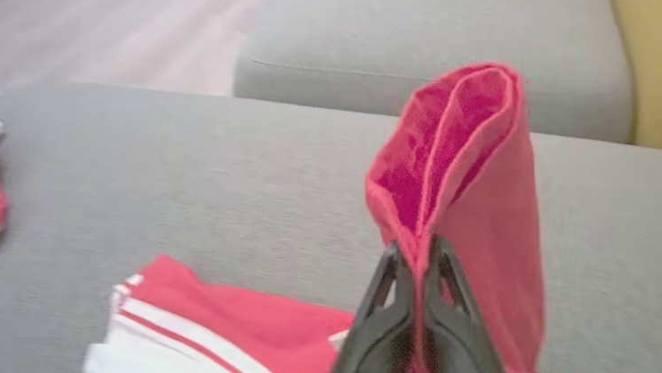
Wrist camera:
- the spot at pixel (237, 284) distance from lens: 309 mm
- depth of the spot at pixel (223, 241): 339 mm
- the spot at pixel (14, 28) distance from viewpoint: 1610 mm
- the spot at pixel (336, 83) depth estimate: 594 mm
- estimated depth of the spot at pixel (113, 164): 427 mm
